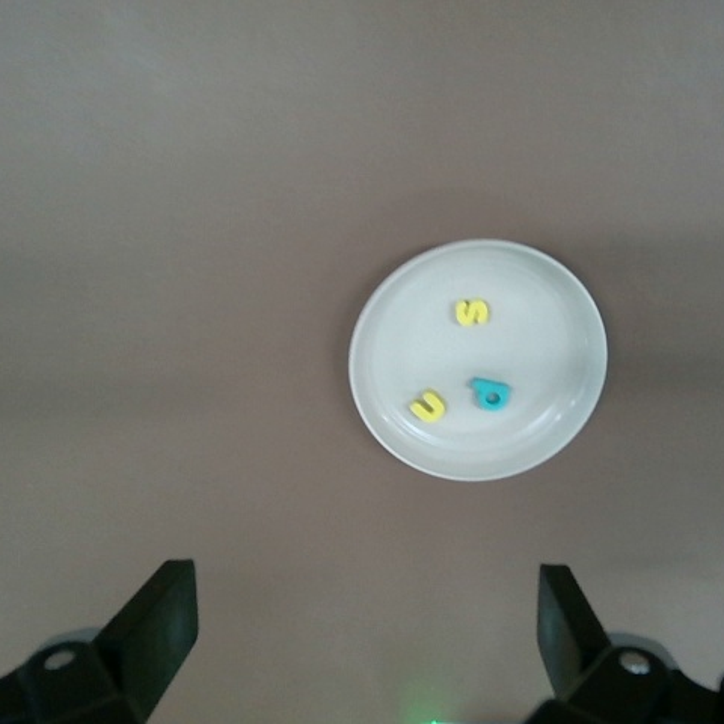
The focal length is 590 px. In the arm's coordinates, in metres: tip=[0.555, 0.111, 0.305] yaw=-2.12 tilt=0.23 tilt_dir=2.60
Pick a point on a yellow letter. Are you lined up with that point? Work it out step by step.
Yellow letter: pixel (469, 309)
Spot straight below the gripper: (391, 309)
Error right in the image ≈ 0.060 m
Error up in the image ≈ -0.002 m
Image right, in the arm's axes = (cos(yaw), sin(yaw)) = (cos(-2.12), sin(-2.12)) = (-0.522, -0.853)
Image up, in the arm's axes = (-sin(yaw), cos(yaw)) = (0.853, -0.522)
Move = error right × image right + error up × image up = 0.060 × (-0.522, -0.853) + (-0.002) × (0.853, -0.522) = (-0.033, -0.050) m
Goal = tip + move = (0.555, 0.111) + (-0.033, -0.050) = (0.522, 0.061) m
Distance to move = √((-0.033)² + (-0.050)²) = 0.060 m
Lined up (within 0.02 m)? 0.060 ≥ 0.02, so no
